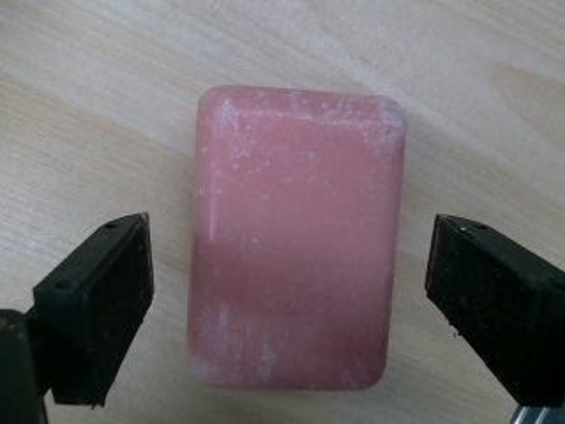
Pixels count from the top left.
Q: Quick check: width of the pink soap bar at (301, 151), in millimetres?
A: 49 millimetres
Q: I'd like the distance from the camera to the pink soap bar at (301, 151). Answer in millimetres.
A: 91 millimetres
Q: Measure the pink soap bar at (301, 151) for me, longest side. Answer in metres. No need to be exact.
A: 0.07 metres
